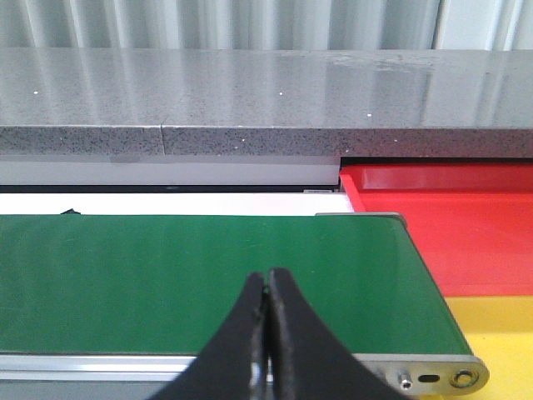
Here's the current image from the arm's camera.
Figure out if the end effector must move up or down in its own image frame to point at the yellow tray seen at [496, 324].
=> down
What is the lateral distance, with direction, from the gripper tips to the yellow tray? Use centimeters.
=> 18.2 to the right
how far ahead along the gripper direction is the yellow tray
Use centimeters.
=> 17.6
